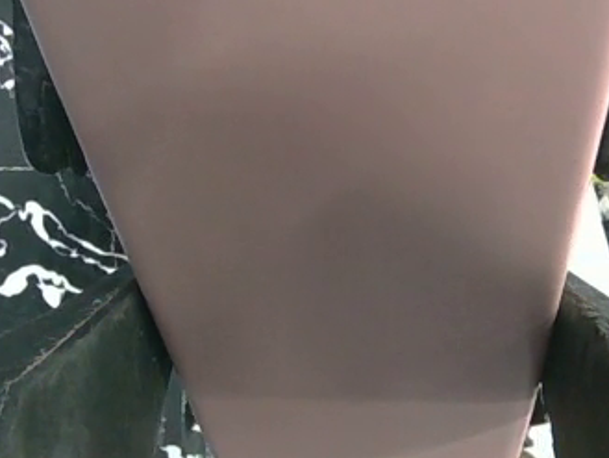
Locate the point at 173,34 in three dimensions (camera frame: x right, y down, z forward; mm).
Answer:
(-16, -23, 87)

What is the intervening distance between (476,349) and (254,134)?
56 mm

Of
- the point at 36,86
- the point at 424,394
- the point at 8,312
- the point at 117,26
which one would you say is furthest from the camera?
the point at 8,312

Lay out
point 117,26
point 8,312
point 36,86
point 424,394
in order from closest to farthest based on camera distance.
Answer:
point 117,26 → point 36,86 → point 424,394 → point 8,312

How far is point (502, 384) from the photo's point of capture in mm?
131

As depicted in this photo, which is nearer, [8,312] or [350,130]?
[350,130]

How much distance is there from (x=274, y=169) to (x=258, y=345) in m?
0.04

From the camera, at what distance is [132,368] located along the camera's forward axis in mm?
120

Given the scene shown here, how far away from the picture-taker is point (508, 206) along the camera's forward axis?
10.2 cm

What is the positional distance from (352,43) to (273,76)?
0.01 m

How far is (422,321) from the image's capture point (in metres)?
0.12

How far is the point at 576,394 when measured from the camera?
114 millimetres

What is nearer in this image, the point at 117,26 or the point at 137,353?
the point at 117,26

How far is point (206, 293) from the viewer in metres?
0.12

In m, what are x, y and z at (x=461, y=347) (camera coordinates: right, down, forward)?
(0.027, 0.020, 0.124)

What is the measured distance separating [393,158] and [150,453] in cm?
7.1

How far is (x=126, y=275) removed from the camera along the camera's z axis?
0.427 feet

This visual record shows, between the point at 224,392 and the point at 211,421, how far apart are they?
12 millimetres

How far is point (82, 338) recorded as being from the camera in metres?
0.10

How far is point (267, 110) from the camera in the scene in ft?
0.31

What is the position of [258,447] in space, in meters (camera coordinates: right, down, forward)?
(-0.009, 0.043, 0.148)

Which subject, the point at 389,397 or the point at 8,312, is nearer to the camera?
the point at 389,397

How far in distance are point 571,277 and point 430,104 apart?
0.176 feet
